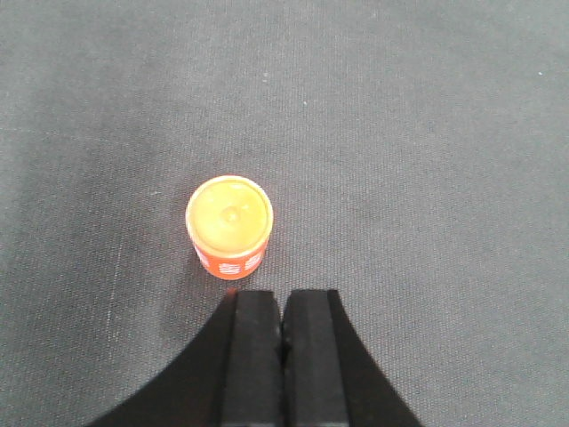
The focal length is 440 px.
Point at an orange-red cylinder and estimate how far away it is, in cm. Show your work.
Pixel: (229, 226)
Endpoints: (193, 244), (272, 208)
Size in the image = √((272 − 193)² + (244 − 208)²) = 87 px
Real size ≈ 4.4 cm
Depth = focal length × real size / size in the image = 440 × 4.4 / 87 = 22.3 cm
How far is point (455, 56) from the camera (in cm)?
36.0
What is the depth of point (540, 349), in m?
0.291
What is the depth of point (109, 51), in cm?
34.4
